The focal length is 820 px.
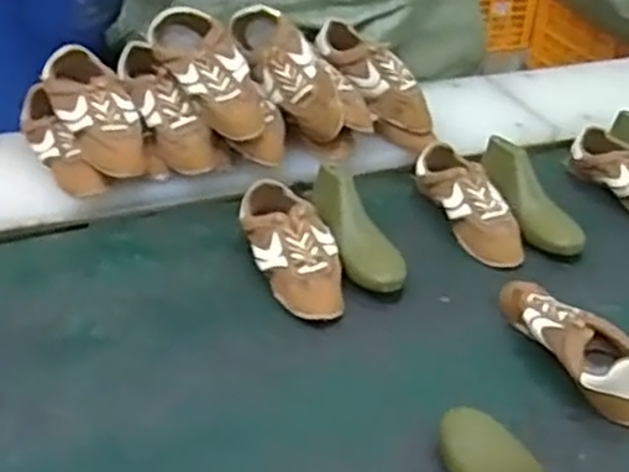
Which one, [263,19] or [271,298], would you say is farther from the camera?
[263,19]

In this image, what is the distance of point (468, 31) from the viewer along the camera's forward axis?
156.5cm

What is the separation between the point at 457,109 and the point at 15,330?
0.85 m

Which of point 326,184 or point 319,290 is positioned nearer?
point 319,290

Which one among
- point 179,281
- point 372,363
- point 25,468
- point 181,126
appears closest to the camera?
point 25,468

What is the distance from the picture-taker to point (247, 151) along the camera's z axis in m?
1.22

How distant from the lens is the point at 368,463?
830 mm

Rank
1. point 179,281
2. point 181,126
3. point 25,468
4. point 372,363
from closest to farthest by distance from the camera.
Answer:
point 25,468, point 372,363, point 179,281, point 181,126

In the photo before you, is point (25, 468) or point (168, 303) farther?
point (168, 303)

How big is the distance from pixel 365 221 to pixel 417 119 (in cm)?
26.9

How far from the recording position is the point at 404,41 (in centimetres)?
153.5

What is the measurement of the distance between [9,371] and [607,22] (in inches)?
59.78

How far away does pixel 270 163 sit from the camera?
124.2cm

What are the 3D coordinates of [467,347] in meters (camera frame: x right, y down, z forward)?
(0.186, 0.136, 0.995)

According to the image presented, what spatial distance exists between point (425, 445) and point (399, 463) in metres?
0.04

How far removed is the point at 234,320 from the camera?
1.01 metres

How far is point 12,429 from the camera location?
33.92 inches

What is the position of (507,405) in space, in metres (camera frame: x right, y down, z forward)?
(0.214, 0.189, 0.908)

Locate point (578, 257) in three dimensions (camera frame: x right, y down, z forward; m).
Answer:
(0.379, 0.031, 1.168)

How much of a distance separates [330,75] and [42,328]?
1.945 feet

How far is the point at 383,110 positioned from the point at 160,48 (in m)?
0.36

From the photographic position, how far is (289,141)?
1.30 m

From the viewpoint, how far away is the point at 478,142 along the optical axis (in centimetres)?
139.0
